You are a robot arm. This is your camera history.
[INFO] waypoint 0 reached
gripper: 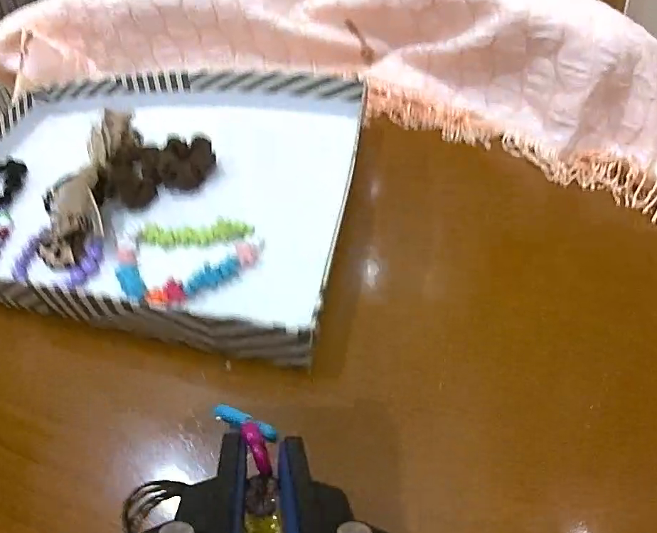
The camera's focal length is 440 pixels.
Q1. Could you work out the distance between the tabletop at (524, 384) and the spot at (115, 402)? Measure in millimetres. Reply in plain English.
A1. The 3D distance between the tabletop at (524, 384) and the spot at (115, 402) comes to 203 millimetres.

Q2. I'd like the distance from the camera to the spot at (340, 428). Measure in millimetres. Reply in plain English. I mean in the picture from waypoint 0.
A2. Seen from the camera, the spot at (340, 428) lies at a depth of 182 millimetres.

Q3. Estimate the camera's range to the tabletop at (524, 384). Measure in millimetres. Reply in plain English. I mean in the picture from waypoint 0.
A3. The tabletop at (524, 384) lies at roughly 199 millimetres from the camera.

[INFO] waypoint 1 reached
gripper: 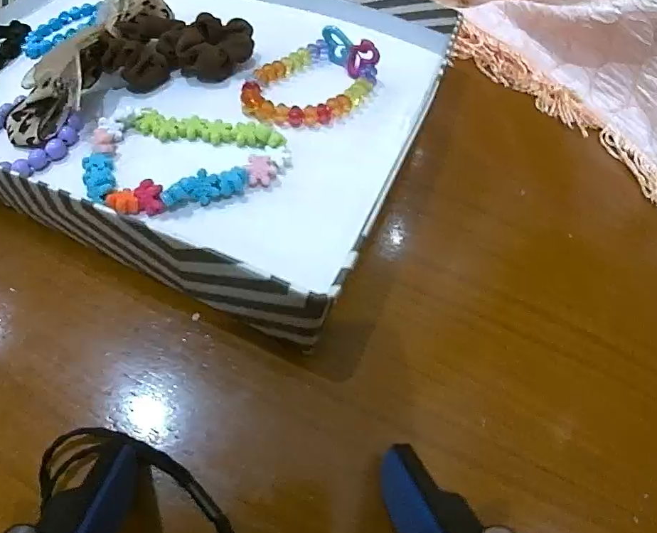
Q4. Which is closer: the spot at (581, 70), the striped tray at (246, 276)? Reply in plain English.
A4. Looking at the spot at (581, 70) and the striped tray at (246, 276), what sits nearer the lens is the striped tray at (246, 276).

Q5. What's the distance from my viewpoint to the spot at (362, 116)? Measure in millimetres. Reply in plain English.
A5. The spot at (362, 116) lies at roughly 203 millimetres from the camera.

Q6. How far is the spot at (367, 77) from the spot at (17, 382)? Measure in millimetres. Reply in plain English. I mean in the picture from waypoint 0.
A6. The 3D distance between the spot at (367, 77) and the spot at (17, 382) comes to 366 millimetres.

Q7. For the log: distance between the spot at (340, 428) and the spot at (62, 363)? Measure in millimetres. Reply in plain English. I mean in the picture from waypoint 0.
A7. The distance of the spot at (340, 428) from the spot at (62, 363) is about 148 millimetres.

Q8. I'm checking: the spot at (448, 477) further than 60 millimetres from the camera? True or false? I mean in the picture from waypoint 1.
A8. true

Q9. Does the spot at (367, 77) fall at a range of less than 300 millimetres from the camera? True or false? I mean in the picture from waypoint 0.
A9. false

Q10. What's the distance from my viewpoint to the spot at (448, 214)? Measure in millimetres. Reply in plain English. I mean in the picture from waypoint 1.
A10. The depth of the spot at (448, 214) is 180 millimetres.

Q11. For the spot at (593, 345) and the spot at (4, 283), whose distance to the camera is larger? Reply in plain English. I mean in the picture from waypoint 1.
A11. Of the two, the spot at (593, 345) and the spot at (4, 283), the farther is the spot at (593, 345).

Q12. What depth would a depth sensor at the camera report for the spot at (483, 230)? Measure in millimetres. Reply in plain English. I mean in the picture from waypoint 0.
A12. Along the camera's viewing axis, the spot at (483, 230) is 269 millimetres out.

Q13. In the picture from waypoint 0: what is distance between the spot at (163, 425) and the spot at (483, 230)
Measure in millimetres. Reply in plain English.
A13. The spot at (163, 425) and the spot at (483, 230) sit about 219 millimetres from each other.

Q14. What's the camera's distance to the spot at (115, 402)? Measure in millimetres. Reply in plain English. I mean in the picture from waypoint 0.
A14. Measured from the camera, the spot at (115, 402) is 183 millimetres away.

